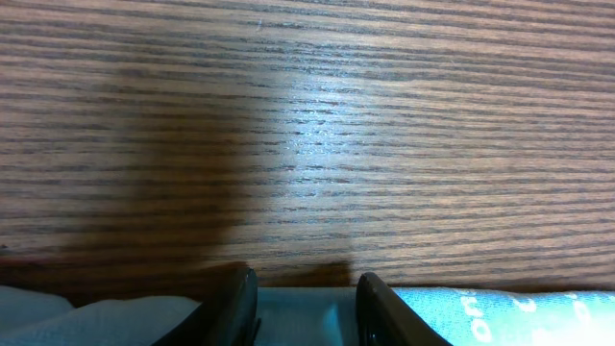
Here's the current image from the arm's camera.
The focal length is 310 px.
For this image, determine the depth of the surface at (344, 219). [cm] Around 10.4 cm
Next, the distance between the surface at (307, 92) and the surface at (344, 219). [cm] Around 4.3 cm
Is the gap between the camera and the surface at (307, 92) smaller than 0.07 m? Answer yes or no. No
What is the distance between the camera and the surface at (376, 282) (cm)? Around 8.3 cm
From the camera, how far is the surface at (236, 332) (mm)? Around 76 mm
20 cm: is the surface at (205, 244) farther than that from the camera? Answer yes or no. No
